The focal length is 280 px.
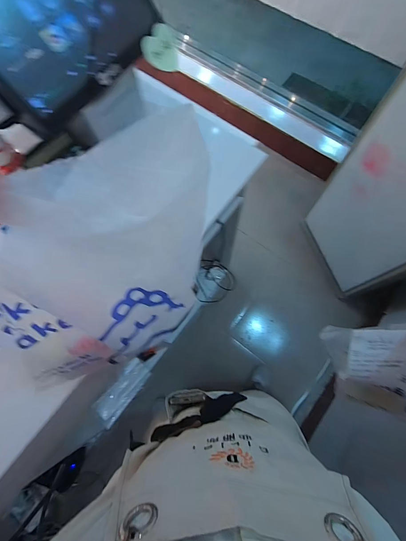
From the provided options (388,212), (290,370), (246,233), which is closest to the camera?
(388,212)

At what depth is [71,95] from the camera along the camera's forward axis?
428mm

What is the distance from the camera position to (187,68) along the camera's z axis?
1494mm

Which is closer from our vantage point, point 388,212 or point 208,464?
point 208,464

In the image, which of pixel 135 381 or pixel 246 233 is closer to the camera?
pixel 135 381

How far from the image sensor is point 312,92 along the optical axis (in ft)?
5.239

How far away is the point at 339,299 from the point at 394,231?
451 mm

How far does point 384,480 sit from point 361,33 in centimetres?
152.4

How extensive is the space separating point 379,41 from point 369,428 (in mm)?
1420

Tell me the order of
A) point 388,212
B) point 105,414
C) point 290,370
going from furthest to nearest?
point 290,370 > point 105,414 > point 388,212

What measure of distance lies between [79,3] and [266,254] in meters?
1.256

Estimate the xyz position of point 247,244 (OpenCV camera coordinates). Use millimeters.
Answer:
(247, -141, 1530)

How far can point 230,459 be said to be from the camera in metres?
0.287

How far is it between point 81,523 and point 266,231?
4.608 ft

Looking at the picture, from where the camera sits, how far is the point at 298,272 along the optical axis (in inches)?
56.27

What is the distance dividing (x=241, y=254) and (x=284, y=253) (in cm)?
23.1

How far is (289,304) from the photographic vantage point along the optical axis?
1435 mm

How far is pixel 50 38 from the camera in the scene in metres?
0.394

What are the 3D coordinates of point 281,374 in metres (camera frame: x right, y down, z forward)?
(0.388, 0.512, 1.360)

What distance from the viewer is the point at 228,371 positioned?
146.7 centimetres

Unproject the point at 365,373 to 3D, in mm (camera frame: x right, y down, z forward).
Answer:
(251, 158, 426)

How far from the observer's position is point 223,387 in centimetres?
148.6

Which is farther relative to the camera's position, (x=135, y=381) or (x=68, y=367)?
(x=135, y=381)
